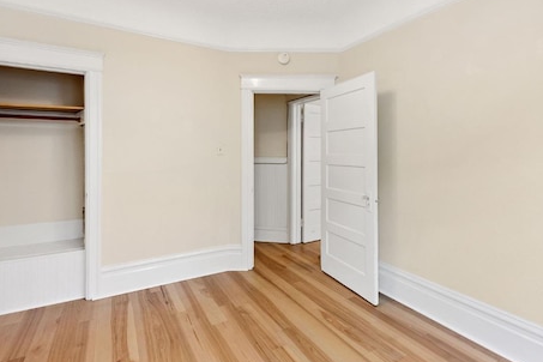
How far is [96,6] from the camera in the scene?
2.48 m

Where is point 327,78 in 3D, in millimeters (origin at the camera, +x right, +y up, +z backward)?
(603, 1104, -3160)

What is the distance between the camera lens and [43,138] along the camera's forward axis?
2765 mm

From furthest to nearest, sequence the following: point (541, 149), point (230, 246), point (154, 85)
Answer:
1. point (230, 246)
2. point (154, 85)
3. point (541, 149)

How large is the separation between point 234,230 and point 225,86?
1.53 metres

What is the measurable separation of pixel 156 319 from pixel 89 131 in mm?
1618

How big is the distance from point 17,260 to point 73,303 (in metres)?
0.56

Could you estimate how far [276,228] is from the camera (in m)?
4.35

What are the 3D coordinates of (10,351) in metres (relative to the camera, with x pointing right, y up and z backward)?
(-1.66, -1.07, -1.96)

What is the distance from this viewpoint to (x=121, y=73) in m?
2.62

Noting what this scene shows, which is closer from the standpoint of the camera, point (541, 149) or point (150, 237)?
point (541, 149)

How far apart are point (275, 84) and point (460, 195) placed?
6.46 feet

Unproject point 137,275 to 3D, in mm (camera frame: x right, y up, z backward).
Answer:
(-1228, -850, -2795)

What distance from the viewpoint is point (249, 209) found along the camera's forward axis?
3.25 m

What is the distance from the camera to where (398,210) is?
104 inches

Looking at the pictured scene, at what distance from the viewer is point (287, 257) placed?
3.73 meters

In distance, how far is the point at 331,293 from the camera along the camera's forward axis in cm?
279

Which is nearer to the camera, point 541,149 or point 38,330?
point 541,149

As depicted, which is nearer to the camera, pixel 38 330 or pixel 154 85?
pixel 38 330

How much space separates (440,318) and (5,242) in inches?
144

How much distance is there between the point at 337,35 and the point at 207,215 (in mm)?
2331

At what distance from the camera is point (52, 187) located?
283 centimetres

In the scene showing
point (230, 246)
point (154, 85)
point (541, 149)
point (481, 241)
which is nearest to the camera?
point (541, 149)
